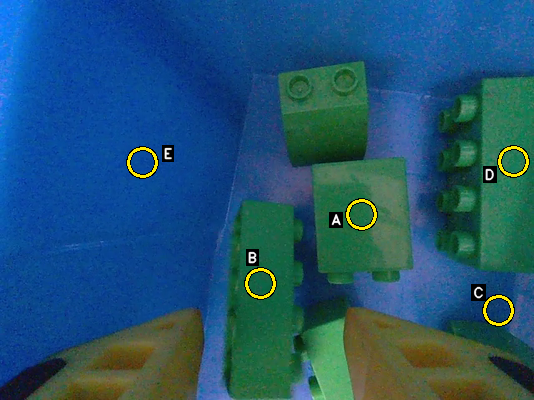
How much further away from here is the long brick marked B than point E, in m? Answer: 0.022
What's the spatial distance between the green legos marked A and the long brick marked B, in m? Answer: 0.041
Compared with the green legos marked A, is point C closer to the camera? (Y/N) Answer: N
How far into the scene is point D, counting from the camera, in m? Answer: 0.105
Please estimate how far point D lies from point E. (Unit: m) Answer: 0.114
